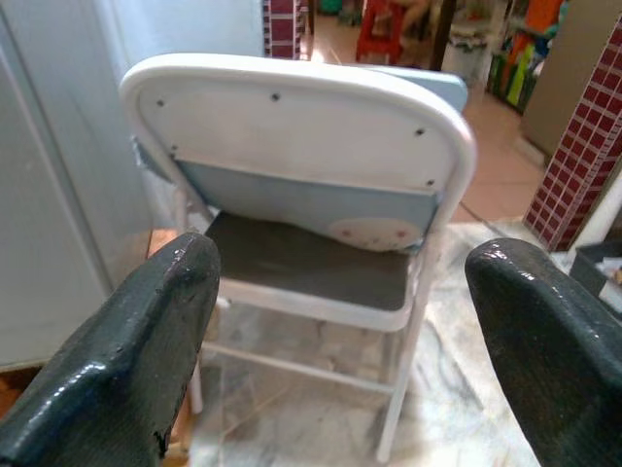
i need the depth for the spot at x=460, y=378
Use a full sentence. In camera coordinates, the spot at x=460, y=378 has a depth of 96.0 centimeters.
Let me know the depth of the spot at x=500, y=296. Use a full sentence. Relative to the camera, the spot at x=500, y=296 sits at a depth of 8.4 centimeters.
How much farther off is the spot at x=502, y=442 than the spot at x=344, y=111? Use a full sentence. Subtracting the depth of the spot at x=344, y=111 from that of the spot at x=502, y=442 gives 44.4 centimeters.
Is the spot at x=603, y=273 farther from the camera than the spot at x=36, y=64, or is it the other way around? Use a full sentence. As for the spot at x=603, y=273 and the spot at x=36, y=64, the farther away is the spot at x=603, y=273.
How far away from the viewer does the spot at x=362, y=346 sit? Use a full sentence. From the viewpoint of this photo, the spot at x=362, y=346 is 102.7 centimeters away.
